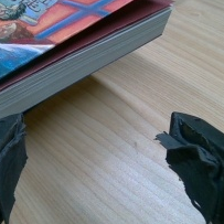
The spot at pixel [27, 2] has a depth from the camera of 134 millimeters.
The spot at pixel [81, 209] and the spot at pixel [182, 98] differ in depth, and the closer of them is the spot at pixel [81, 209].
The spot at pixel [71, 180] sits 152 millimeters from the camera.
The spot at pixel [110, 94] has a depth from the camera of 204 millimeters.
